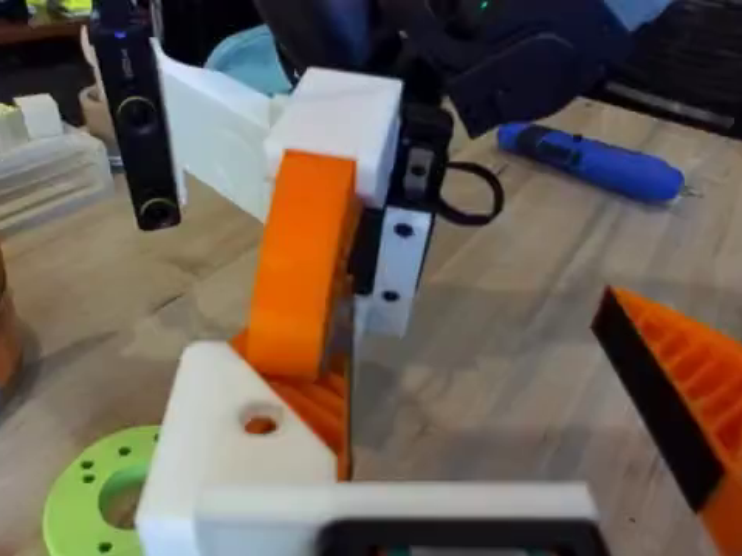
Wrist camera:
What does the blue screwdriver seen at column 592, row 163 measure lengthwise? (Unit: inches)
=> approximately 8.1 in
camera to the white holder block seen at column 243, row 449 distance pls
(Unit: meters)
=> approximately 0.156 m
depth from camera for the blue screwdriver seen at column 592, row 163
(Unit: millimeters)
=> approximately 620 mm
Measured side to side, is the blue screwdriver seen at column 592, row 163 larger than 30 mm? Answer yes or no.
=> yes
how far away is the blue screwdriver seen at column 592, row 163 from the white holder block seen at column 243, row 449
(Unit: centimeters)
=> approximately 58.5 cm
